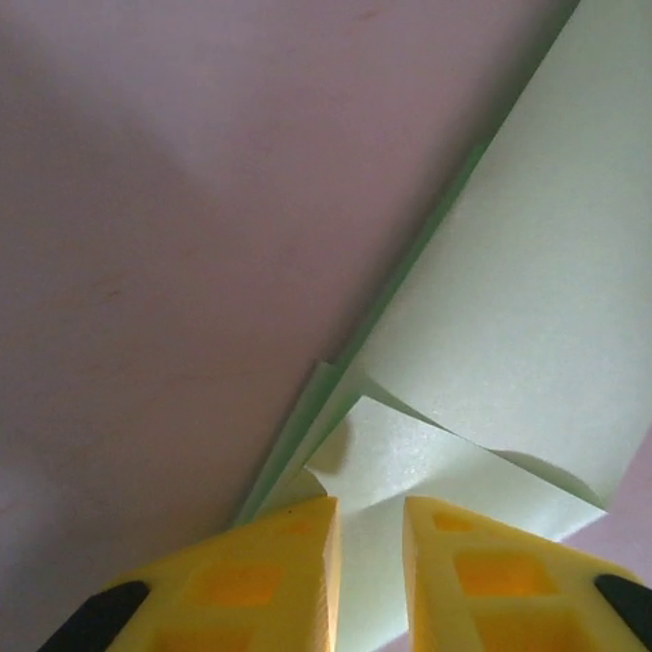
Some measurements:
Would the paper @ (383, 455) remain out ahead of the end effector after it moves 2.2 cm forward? no
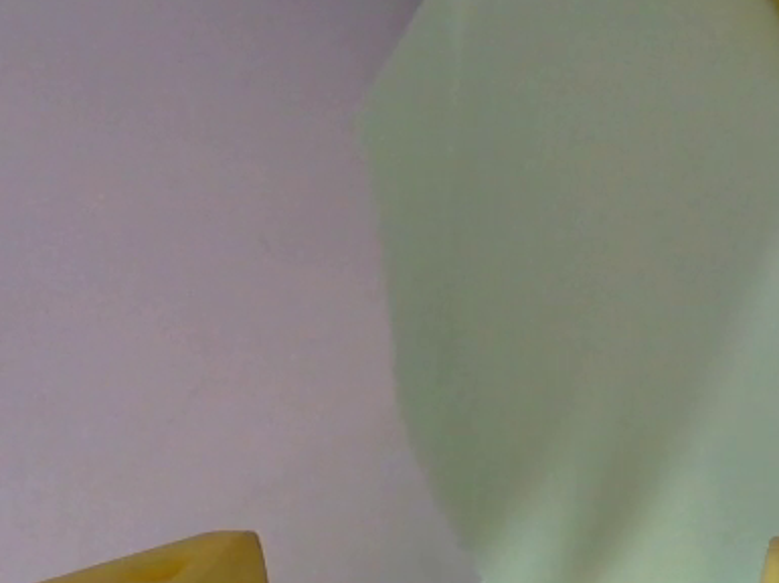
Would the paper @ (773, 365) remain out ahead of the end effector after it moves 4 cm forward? yes
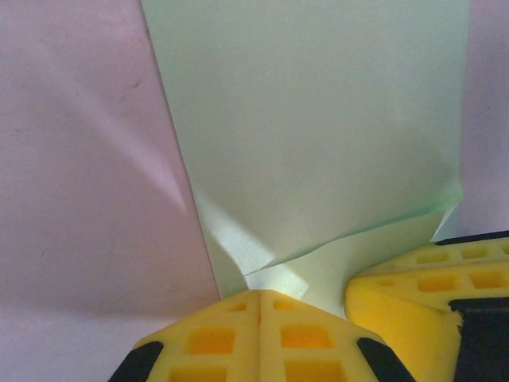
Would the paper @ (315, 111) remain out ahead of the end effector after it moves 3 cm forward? no
